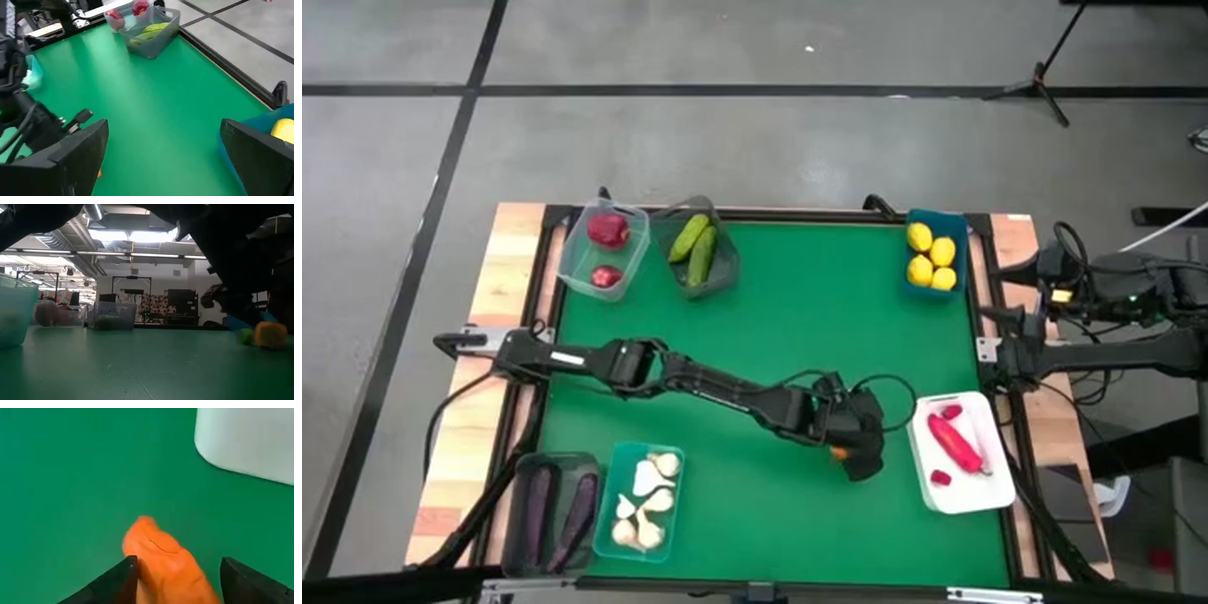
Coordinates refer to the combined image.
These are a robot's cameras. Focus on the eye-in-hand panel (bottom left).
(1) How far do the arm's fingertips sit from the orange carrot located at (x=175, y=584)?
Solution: 1.1 cm
